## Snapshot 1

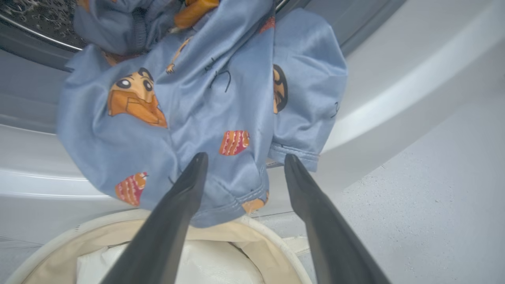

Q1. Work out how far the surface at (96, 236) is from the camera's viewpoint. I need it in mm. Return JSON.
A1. {"answer_mm": 220}

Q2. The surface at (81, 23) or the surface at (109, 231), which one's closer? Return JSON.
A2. {"answer": "surface at (81, 23)"}

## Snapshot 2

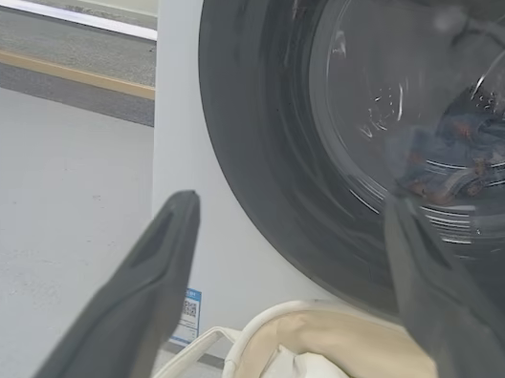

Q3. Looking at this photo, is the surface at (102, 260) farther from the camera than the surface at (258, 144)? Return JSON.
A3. {"answer": true}

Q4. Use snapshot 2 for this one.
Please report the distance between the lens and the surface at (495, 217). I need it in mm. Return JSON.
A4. {"answer_mm": 389}

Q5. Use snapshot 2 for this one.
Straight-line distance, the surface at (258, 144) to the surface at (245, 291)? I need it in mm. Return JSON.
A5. {"answer_mm": 212}

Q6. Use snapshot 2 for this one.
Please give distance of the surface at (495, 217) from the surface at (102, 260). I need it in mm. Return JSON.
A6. {"answer_mm": 620}

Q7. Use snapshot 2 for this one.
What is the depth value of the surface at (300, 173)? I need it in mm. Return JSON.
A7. {"answer_mm": 416}

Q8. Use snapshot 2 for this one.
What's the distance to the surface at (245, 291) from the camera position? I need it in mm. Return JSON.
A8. {"answer_mm": 545}

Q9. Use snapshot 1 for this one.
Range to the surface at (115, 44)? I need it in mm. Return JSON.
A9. {"answer_mm": 150}

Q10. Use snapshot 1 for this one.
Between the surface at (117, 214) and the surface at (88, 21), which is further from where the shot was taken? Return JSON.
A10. {"answer": "surface at (117, 214)"}

